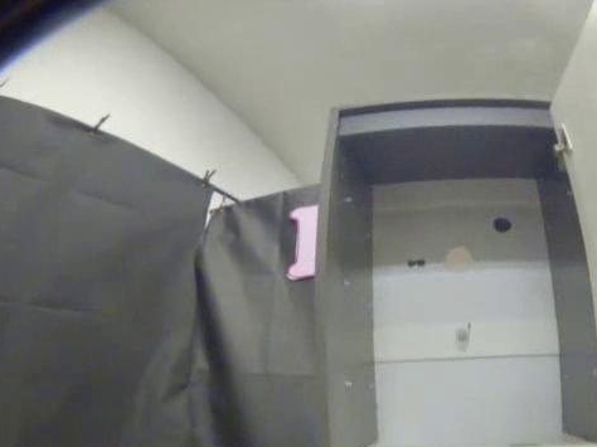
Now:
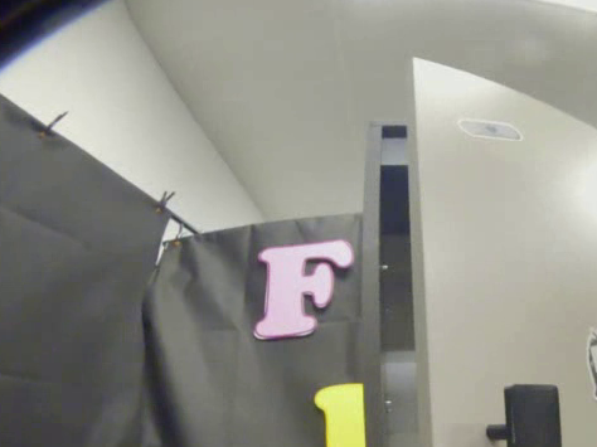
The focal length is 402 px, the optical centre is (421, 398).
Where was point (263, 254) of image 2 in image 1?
[293, 213]
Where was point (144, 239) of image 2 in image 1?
[192, 209]
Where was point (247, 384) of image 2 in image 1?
[281, 316]
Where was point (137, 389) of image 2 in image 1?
[190, 326]
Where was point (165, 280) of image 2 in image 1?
[213, 239]
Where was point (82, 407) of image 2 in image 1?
[143, 337]
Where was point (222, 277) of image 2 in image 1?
[260, 234]
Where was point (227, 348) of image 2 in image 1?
[265, 289]
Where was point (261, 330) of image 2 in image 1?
[292, 273]
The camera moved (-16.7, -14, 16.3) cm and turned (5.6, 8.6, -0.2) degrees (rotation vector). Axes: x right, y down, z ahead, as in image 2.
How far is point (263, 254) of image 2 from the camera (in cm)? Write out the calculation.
Same point in image 1: (293, 213)
Lens distortion: too large to triangulate
Depth by eye ≈ 108.6 cm
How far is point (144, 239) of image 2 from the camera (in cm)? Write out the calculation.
Same point in image 1: (192, 209)
Lens distortion: too large to triangulate
Depth by eye ≈ 96.6 cm
